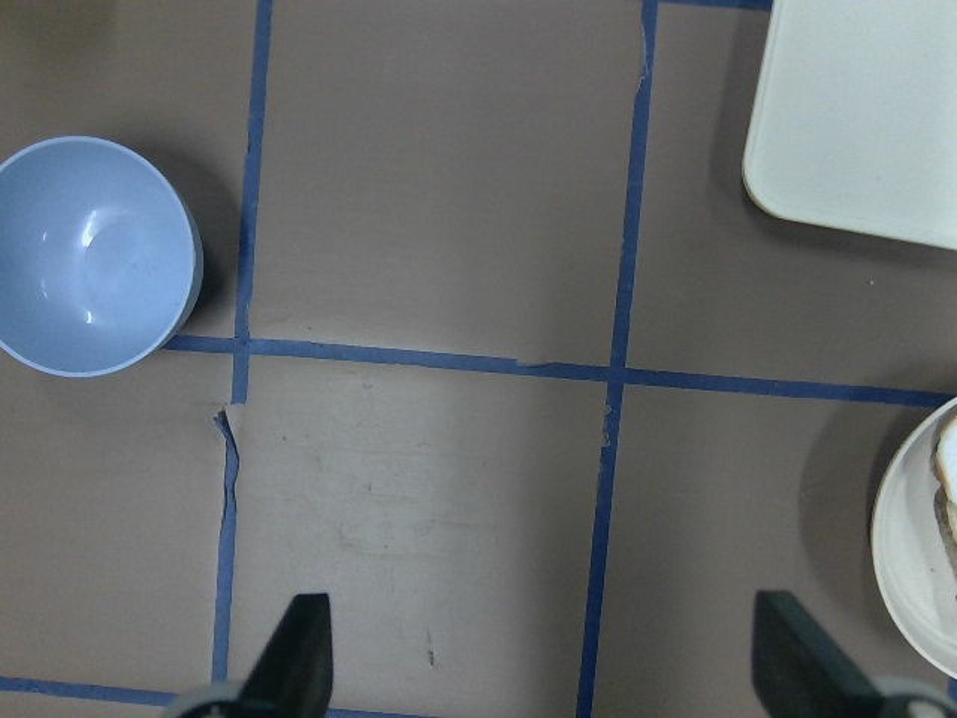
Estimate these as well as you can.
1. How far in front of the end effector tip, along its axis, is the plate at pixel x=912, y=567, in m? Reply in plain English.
0.270 metres along the approach axis.
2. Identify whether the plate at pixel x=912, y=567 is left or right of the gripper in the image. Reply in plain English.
Should be right.
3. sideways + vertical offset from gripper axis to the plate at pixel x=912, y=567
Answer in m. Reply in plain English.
It's 0.258 metres to the right and 0.104 metres down in the gripper's frame.
